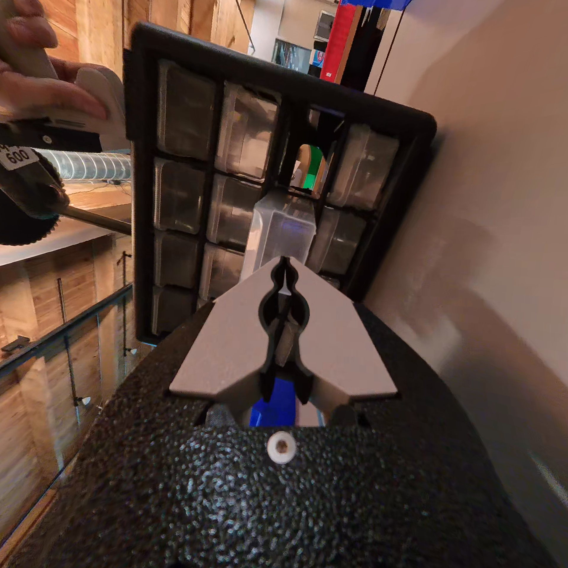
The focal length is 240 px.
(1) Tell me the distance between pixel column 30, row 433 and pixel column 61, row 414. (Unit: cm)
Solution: About 45.8 cm apart.
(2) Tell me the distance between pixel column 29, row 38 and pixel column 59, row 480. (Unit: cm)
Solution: About 607.3 cm apart.
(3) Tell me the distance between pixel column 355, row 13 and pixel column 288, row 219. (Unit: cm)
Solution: About 186.1 cm apart.
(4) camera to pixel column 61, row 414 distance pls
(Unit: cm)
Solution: Close to 375.0 cm.
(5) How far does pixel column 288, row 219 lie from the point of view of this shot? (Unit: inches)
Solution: About 6.0 in.
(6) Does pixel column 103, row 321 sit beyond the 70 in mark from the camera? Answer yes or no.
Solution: Yes
